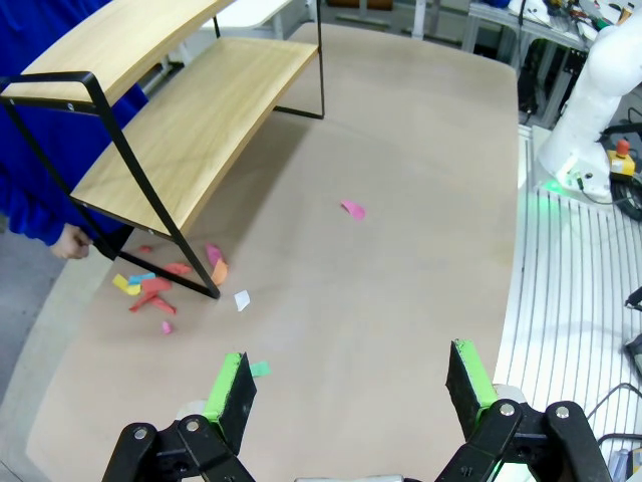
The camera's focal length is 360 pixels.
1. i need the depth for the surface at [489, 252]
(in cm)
52.5cm
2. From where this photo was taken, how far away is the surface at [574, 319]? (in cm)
59.5cm
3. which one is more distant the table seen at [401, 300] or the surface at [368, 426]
the table seen at [401, 300]
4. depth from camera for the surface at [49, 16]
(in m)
0.385m
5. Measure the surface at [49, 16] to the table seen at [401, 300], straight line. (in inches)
28.7in
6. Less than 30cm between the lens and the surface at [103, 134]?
no
